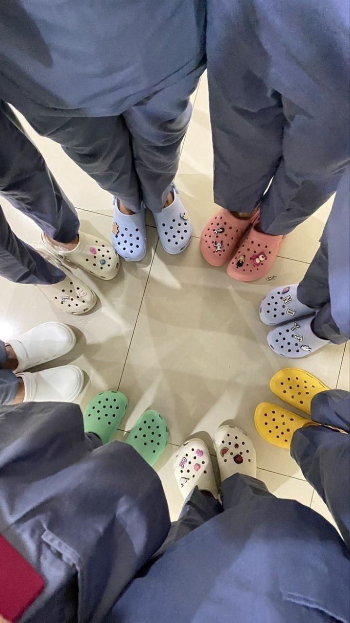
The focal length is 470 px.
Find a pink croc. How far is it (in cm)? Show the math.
Position in the image: (223, 236)
Edge pixels: (205, 259), (254, 211)
Size in pixels = √((254 - 205)² + (259 - 211)²) = 69 px
Actual size ≈ 21.5 cm
Depth = focal length · actual size / size in pixels = 470 · 21.5 / 69 = 146.4 cm
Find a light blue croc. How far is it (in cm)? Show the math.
Position in the image: (174, 226)
Edge pixels: (172, 184), (175, 255)
Size in pixels = √((175 - 172)² + (255 - 184)²) = 71 px
Actual size ≈ 22.1 cm
Depth = focal length · actual size / size in pixels = 470 · 22.1 / 71 = 146.3 cm
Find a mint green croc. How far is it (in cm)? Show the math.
Position in the image: (105, 414)
Edge pixels: (95, 433), (118, 391)
Size in pixels = √((118 - 95)² + (433 - 391)²) = 48 px
Actual size ≈ 14.6 cm
Depth = focal length · actual size / size in pixels = 470 · 14.6 / 48 = 143.0 cm
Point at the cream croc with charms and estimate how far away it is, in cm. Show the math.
Position in the image: (87, 255)
Edge pixels: (42, 242), (118, 265)
Size in pixels = √((118 - 42)² + (265 - 242)²) = 79 px
Actual size ≈ 25.2 cm
Depth = focal length · actual size / size in pixels = 470 · 25.2 / 79 = 149.9 cm
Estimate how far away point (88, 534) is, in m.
0.783
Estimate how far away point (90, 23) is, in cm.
68.6
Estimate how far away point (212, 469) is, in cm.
139.4
